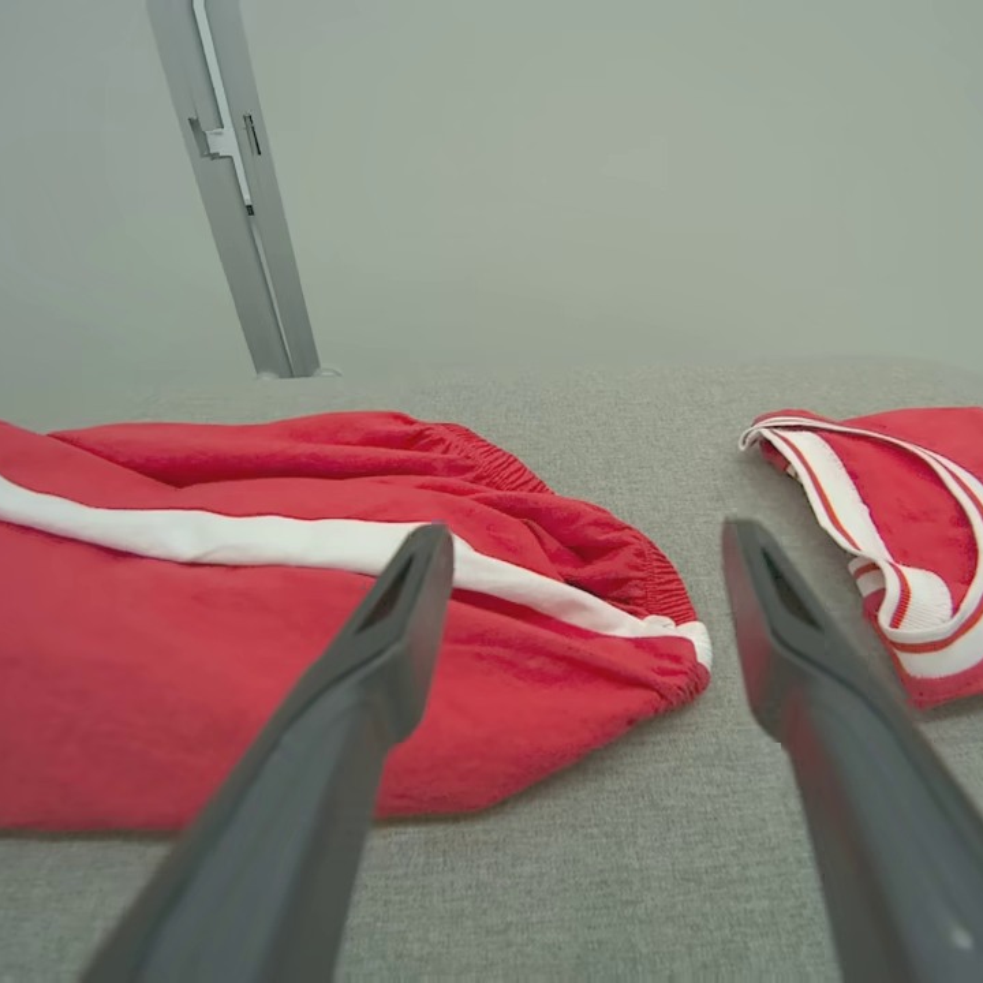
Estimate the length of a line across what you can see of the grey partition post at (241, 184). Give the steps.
Real size: about 7.7 cm
Endpoints: (201, 194), (275, 177)
Size in the image = sqrt((275 - 201)^2 + (194 - 177)^2) = 76 px
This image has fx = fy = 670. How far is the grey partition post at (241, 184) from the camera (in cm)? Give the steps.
Distance = focal length * real size / size in the image = 670 * 7.7 / 76 = 67.9 cm
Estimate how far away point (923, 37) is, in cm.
64.8
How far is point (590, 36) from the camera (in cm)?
62.5
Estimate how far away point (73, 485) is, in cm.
24.8
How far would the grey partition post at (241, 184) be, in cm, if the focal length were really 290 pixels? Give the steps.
Distance = focal length * real size / size in the image = 290 * 7.7 / 76 = 29.4 cm
